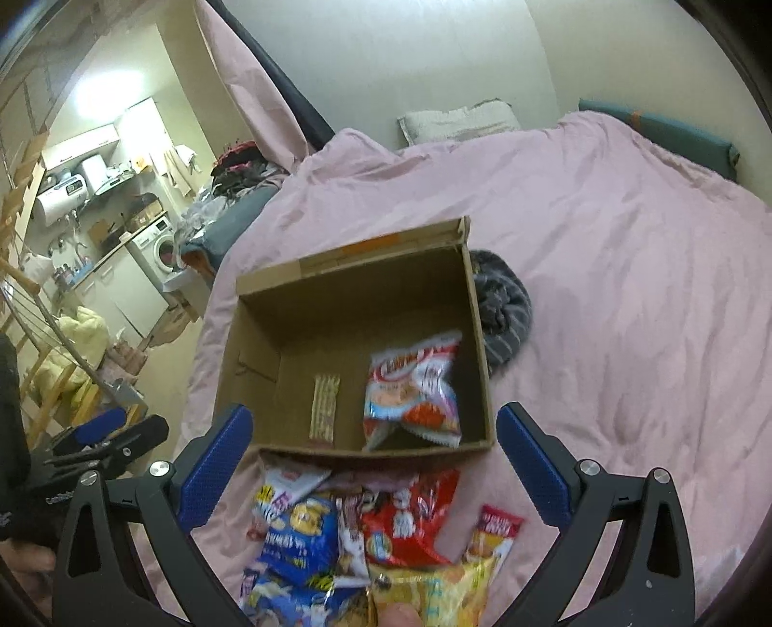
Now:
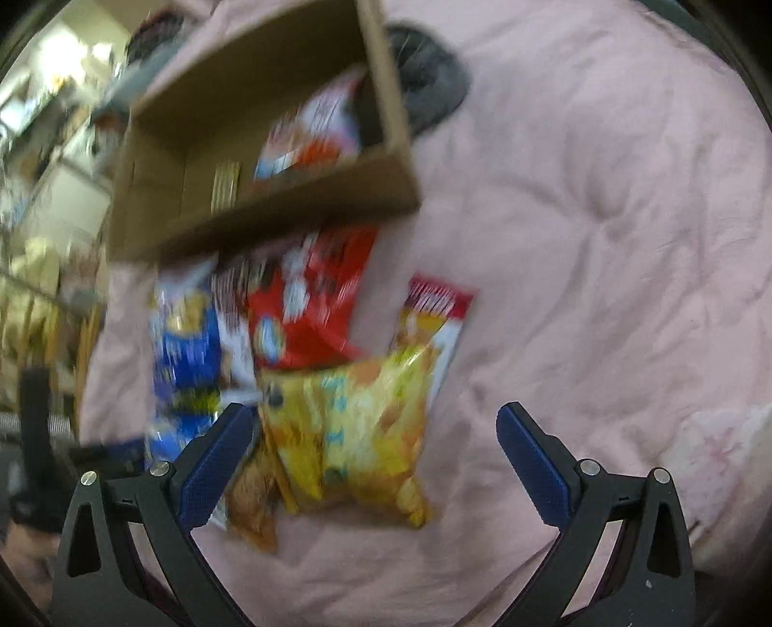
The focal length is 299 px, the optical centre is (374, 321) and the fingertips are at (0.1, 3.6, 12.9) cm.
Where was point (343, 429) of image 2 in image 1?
[439, 607]
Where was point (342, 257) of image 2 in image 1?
[435, 493]
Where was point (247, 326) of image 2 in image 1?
[363, 536]
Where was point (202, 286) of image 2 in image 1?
[317, 495]
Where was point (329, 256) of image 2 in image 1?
[426, 493]
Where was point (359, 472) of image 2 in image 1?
out of view
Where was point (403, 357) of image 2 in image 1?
[478, 563]
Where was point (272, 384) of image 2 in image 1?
[381, 575]
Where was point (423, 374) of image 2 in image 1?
[490, 572]
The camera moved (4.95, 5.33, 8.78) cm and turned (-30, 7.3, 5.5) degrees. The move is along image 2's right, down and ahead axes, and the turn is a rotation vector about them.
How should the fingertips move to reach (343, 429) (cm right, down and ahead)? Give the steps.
Same point in image 1: (439, 607)
Lens distortion: too large to triangulate
Depth: about 13.0 cm
Right of the camera: about -1.4 cm
Down from the camera: about 4.9 cm
From the fingertips = (right, down, depth) - fingertips = (-1.4, 4.9, 13.0) - (0.1, 3.6, 12.9) = (-1.5, 1.3, 0.1) cm
If I closed now, would that point be between the fingertips? maybe
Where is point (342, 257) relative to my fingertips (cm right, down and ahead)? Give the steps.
Same point in image 1: (435, 493)
Lens distortion: too large to triangulate
Depth: about 18.3 cm
Right of the camera = (x - centre x) * depth / focal length = (342 - 374) * 18.3 / 299 = -2.0 cm
Down from the camera = (y - centre y) * depth / focal length = (257 - 321) * 18.3 / 299 = -3.9 cm
From the fingertips = (right, down, depth) - fingertips = (-2.0, -3.9, 18.3) - (0.1, 3.6, 12.9) = (-2.1, -7.5, 5.4) cm
If I closed now, would that point be between the fingertips? no
